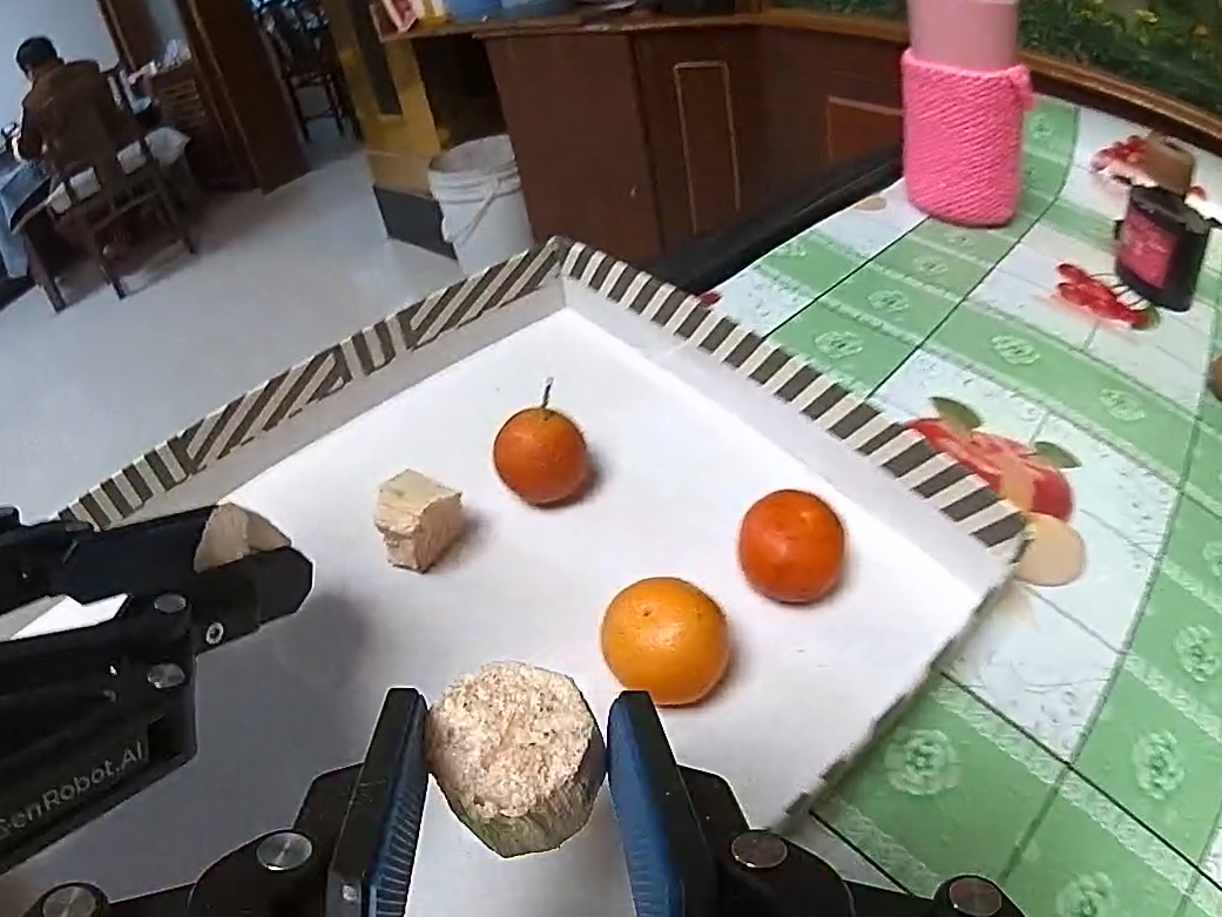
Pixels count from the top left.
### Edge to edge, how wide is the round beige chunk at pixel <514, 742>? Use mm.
27

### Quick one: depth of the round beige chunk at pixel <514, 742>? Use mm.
112

